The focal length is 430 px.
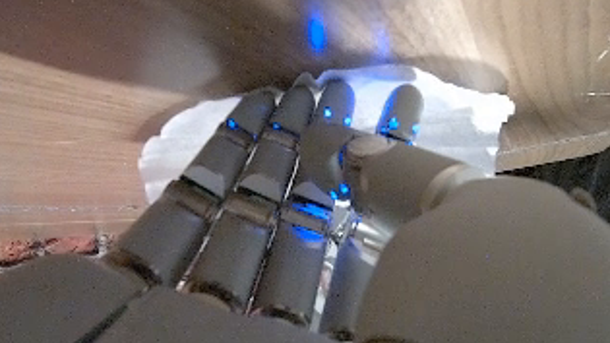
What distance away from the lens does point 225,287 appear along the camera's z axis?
9.6 centimetres

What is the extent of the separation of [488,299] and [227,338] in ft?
0.13

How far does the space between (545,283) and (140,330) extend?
57 mm

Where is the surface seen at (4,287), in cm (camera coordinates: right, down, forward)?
(-4.4, 1.6, 6.3)

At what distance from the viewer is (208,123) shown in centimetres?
15.5

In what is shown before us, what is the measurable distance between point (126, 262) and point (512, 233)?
7.2cm

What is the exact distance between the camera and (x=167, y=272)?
92 mm

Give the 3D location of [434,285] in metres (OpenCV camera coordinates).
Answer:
(0.017, 0.014, 0.055)

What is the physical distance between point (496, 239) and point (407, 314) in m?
0.02

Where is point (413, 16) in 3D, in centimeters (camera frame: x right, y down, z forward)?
(3.2, -4.2, 13.1)

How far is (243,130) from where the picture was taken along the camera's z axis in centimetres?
12.5

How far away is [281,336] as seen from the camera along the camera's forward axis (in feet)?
0.22

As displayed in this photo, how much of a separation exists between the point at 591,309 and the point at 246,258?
7.2 cm

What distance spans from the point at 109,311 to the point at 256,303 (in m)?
0.04

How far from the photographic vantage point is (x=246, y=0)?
0.11 meters

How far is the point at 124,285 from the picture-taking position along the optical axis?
0.07m

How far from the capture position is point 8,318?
59 millimetres

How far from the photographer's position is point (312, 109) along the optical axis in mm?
136
